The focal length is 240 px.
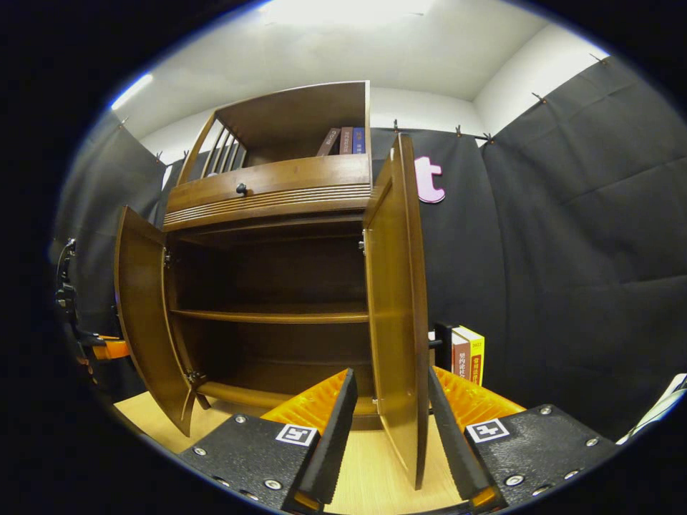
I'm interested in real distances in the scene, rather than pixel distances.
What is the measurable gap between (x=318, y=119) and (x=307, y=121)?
53 millimetres

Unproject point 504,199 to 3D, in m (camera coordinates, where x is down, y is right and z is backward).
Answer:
(-0.377, 0.858, -0.993)

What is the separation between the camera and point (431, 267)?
3.396ft

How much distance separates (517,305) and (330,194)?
1.055 meters

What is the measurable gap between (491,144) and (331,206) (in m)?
1.319

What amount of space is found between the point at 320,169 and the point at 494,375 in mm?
1321

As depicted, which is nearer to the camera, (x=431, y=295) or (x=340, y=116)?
(x=340, y=116)

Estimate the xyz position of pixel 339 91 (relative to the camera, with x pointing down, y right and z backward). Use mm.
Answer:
(-707, -57, -658)

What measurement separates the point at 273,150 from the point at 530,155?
4.253ft

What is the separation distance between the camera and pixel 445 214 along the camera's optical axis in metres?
1.059

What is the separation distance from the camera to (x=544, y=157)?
670 millimetres

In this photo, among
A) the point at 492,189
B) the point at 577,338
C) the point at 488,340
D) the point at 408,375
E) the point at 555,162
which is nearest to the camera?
the point at 408,375

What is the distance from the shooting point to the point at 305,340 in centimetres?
84.7

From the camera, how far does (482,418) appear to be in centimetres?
6.5

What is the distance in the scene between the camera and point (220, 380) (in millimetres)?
600

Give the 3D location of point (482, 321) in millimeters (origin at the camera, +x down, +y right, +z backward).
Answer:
(367, 679, -947)

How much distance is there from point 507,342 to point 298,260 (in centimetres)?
112.9

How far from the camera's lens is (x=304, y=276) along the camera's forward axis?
85.2 cm

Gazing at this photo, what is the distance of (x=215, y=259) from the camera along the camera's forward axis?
0.785m

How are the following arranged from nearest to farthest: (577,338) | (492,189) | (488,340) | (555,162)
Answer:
(577,338), (555,162), (488,340), (492,189)

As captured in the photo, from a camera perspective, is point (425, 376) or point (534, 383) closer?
point (425, 376)

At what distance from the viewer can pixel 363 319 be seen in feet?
1.485

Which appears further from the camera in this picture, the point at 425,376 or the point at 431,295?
the point at 431,295
